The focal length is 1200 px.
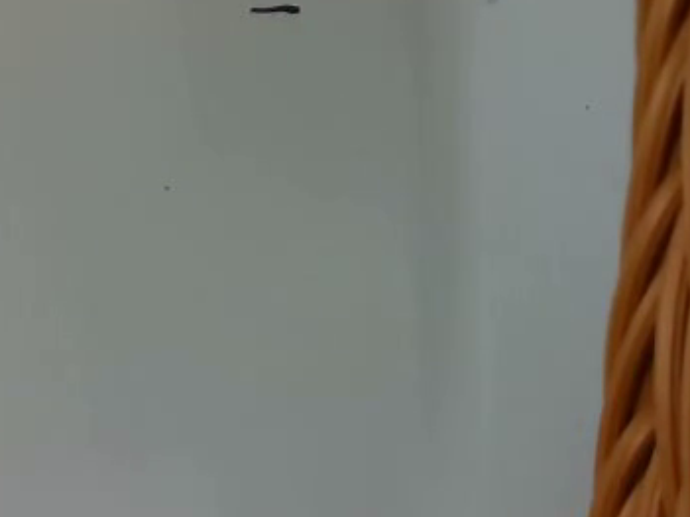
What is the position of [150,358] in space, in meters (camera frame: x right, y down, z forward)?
(-0.055, 0.028, 0.337)

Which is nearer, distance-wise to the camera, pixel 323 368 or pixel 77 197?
pixel 77 197

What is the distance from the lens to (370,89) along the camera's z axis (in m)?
0.35

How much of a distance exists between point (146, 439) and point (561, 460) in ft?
0.47

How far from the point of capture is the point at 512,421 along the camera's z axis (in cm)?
39.2

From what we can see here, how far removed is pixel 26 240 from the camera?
318 millimetres

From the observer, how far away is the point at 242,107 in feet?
1.11

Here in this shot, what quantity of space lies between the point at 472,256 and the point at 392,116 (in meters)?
0.05

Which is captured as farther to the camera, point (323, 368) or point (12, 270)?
point (323, 368)

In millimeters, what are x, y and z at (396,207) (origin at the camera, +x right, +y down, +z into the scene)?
(15, -15, 364)

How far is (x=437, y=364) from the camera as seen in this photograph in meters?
0.38

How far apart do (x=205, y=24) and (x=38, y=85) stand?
0.05m

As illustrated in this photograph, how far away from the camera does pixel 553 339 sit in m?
0.39

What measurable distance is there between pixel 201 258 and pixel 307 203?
3.6 cm

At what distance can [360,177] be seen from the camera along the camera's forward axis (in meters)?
0.36

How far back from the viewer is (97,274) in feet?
1.07

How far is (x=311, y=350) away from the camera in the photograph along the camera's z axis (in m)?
0.36

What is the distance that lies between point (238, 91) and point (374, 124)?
0.04m

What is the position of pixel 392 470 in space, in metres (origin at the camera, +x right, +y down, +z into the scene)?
(0.015, 0.066, 0.376)

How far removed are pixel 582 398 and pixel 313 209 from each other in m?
0.12

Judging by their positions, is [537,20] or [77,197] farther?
[537,20]
